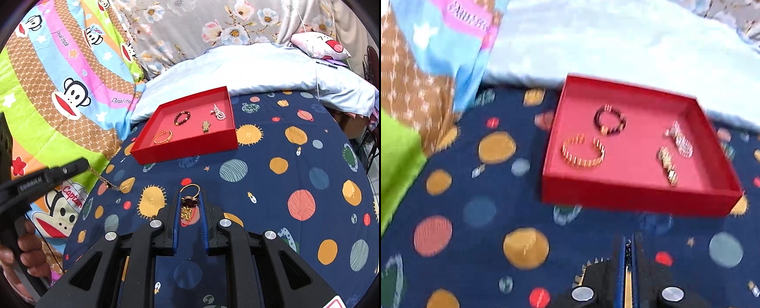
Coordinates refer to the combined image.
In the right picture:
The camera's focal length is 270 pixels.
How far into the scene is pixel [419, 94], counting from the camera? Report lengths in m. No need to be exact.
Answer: 0.37 metres
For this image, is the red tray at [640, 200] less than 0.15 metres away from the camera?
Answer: Nope
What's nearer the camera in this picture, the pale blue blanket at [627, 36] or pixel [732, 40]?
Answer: The pale blue blanket at [627, 36]
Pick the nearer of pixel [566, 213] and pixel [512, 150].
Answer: Pixel [566, 213]
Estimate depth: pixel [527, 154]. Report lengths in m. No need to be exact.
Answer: 0.37 metres
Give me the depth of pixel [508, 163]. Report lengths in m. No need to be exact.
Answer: 0.35 metres
